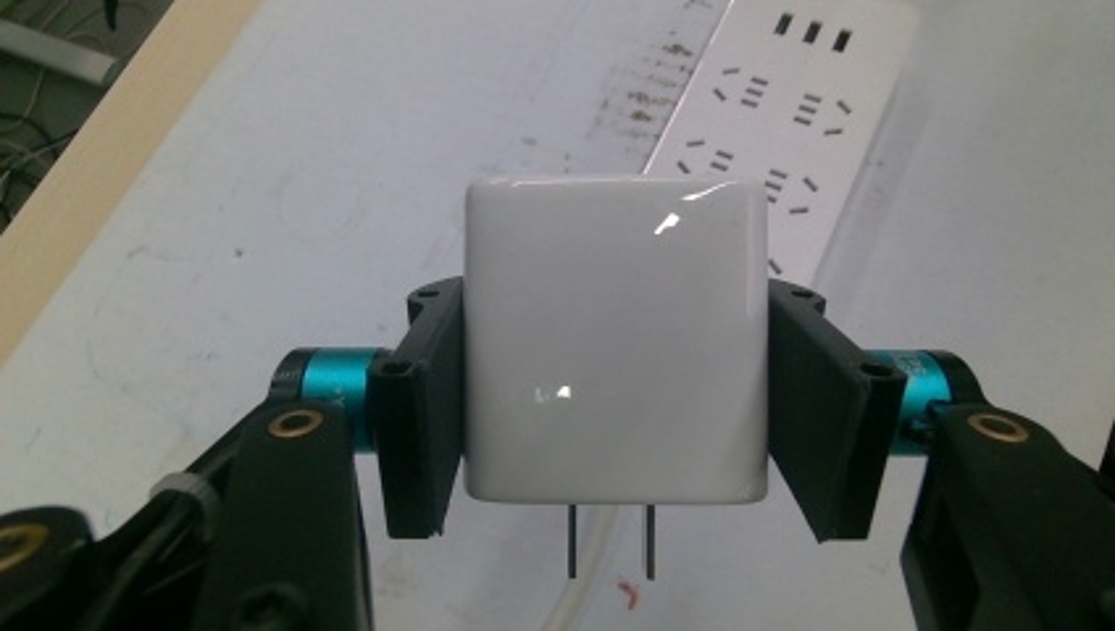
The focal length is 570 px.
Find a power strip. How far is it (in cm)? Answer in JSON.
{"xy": [787, 111], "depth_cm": 25.9}
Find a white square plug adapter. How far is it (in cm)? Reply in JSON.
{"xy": [614, 340], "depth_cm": 9.0}
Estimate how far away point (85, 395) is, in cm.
30.6
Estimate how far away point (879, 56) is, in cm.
26.1
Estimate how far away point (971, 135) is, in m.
0.273
